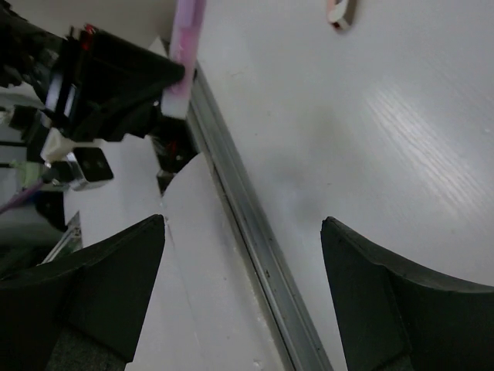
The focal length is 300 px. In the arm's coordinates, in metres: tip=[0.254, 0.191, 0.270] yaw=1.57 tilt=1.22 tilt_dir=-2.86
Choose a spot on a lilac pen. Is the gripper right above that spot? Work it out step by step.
Lilac pen: pixel (189, 15)
Spot straight below the gripper: (384, 245)
Gap right in the picture ≈ -0.070 m
Gap up in the picture ≈ 0.174 m
Picture right, in the arm's axes = (cos(yaw), sin(yaw)) = (cos(1.57), sin(1.57)) = (0.001, 1.000)
Picture up, in the arm's axes = (-sin(yaw), cos(yaw)) = (-1.000, 0.001)
Move = gap right · picture right + gap up · picture up = -0.070 · (0.001, 1.000) + 0.174 · (-1.000, 0.001) = (-0.174, -0.070) m
New position = tip + move = (0.254, 0.191) + (-0.174, -0.070) = (0.080, 0.121) m
Distance to move = √((-0.174)² + (-0.070)²) = 0.188 m
Lined up (within 0.02 m)? 0.188 ≥ 0.02, so no
